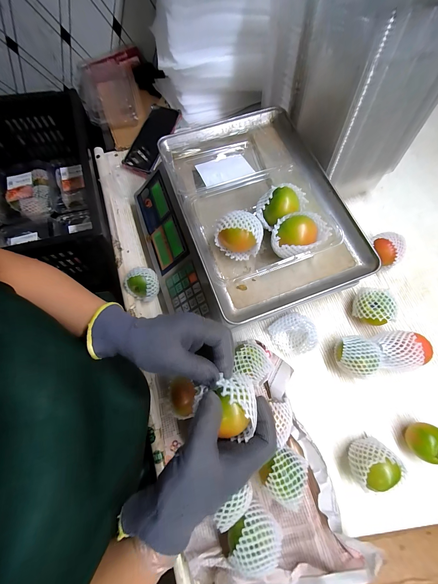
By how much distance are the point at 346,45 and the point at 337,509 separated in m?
0.638

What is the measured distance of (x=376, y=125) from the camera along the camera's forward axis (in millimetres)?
323

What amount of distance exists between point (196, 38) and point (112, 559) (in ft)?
2.561

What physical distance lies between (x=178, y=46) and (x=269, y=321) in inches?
24.03

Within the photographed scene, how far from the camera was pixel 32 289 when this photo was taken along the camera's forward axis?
25.3 cm

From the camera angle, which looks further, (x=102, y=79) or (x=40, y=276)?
(x=102, y=79)

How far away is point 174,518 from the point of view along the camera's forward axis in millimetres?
187

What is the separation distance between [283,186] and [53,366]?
0.326m

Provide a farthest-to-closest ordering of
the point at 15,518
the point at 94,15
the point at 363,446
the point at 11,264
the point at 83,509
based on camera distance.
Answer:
the point at 94,15 → the point at 363,446 → the point at 11,264 → the point at 83,509 → the point at 15,518

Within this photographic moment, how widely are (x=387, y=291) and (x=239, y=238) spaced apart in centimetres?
27.1

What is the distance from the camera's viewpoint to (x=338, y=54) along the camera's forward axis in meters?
0.310

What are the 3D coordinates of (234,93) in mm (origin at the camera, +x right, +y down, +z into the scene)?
(37, -456, 517)

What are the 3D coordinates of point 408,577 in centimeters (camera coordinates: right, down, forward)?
(25.0, 37.5, 29.5)

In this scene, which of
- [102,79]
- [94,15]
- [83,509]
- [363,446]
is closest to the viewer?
[83,509]

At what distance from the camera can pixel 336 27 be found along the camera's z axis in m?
0.293

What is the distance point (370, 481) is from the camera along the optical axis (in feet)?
1.008

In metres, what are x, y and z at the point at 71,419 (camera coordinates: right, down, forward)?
(-0.128, 0.111, 0.196)

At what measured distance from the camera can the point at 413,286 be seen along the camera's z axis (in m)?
0.433

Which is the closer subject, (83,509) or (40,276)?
(83,509)

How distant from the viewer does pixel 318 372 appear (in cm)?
39.6

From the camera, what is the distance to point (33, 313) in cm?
21.8

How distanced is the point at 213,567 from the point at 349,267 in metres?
0.438

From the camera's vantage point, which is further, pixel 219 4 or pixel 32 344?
pixel 219 4
